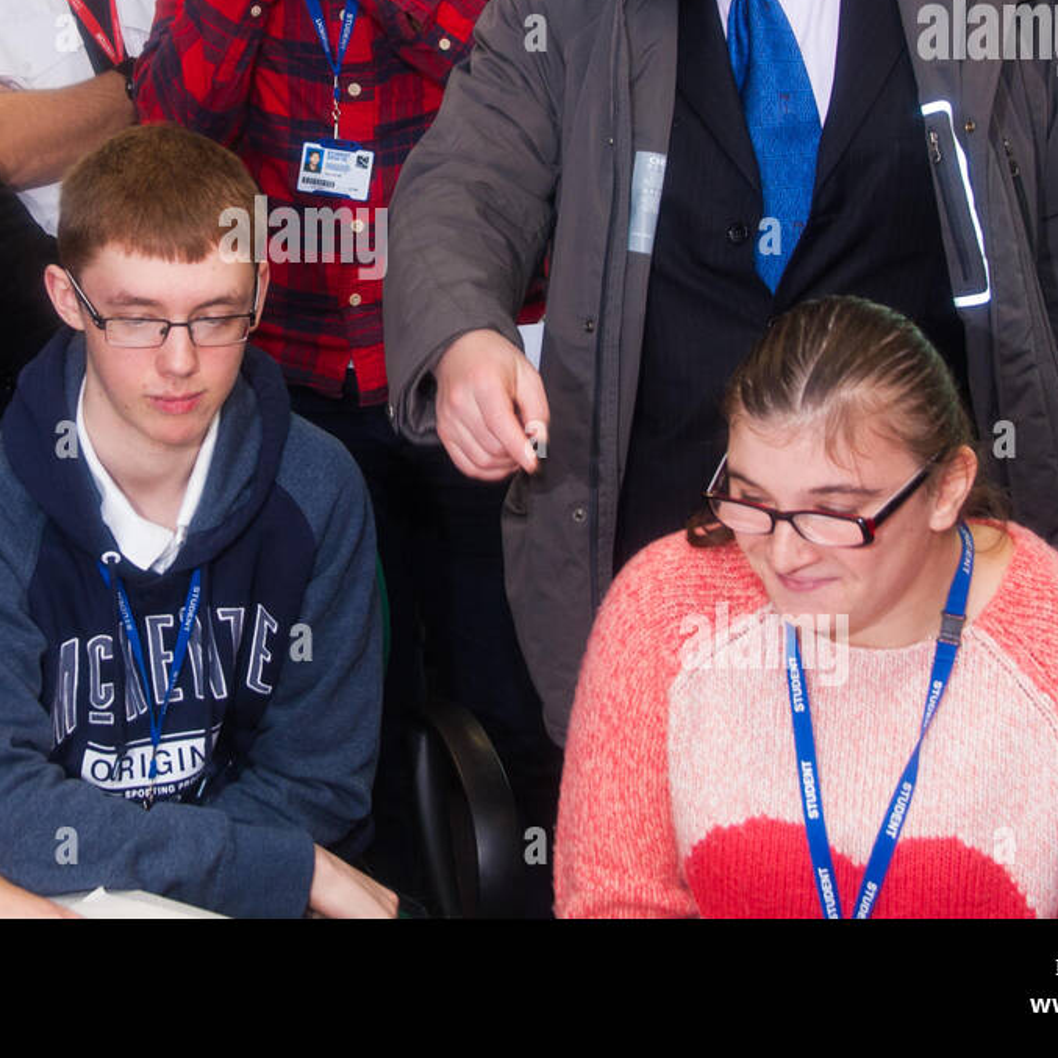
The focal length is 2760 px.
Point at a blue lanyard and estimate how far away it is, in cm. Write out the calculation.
Position in the image: (910, 772)
Edges: (819, 907), (961, 524)
Size in the image = √((961 − 819)² + (907 − 524)²) = 408 px
True size ≈ 33.0 cm
Depth = focal length × true size ÷ size in the image = 2760 × 33.0 ÷ 408 = 223.2 cm
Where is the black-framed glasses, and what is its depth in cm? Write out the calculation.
Position in the image: (811, 516)
Edges: (714, 516), (924, 483)
Size in the image = √((924 − 714)² + (516 − 483)²) = 213 px
True size ≈ 17.1 cm
Depth = focal length × true size ÷ size in the image = 2760 × 17.1 ÷ 213 = 221.6 cm
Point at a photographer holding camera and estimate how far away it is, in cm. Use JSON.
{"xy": [350, 97], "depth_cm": 287.0}
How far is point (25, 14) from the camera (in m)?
3.160
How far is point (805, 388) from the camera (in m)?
2.243
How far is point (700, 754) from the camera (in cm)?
227.1
